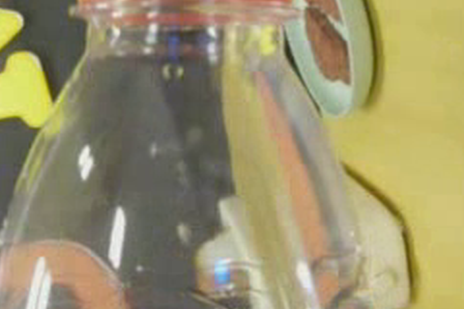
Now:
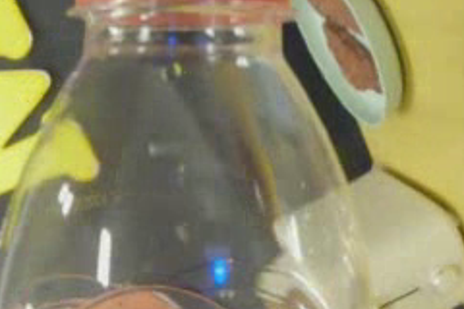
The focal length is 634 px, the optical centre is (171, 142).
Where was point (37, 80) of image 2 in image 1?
[11, 20]
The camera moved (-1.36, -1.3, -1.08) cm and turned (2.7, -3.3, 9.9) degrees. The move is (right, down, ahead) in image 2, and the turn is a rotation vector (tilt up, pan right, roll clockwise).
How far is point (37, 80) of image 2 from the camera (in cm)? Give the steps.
In image 1: (11, 20)
Lens distortion: too large to triangulate
Depth by eye ≈ 85.0 cm
